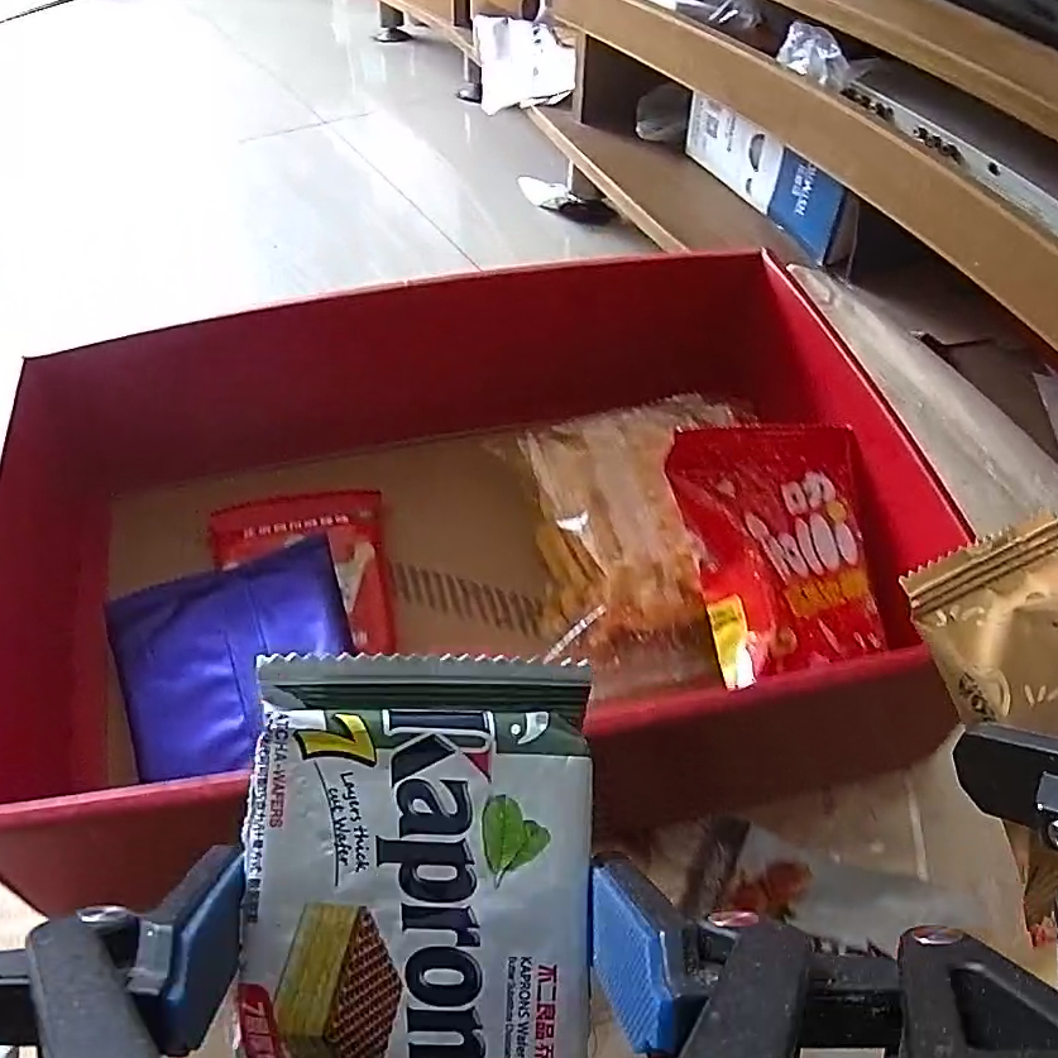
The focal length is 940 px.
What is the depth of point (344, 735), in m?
0.146
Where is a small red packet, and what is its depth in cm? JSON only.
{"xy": [764, 496], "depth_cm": 27.0}
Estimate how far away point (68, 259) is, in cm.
97.9
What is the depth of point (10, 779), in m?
0.227
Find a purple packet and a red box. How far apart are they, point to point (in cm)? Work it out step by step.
Purple packet: at (188, 644), depth ≈ 27.8 cm
Red box: at (110, 421), depth ≈ 31.8 cm
Difference across the image ≈ 9.0 cm
Depth difference = 31.8 - 27.8 = 4.0 cm
Total distance = √(difference across the image² + depth difference²) = √(9.0² + 4.0²) = 9.8 cm
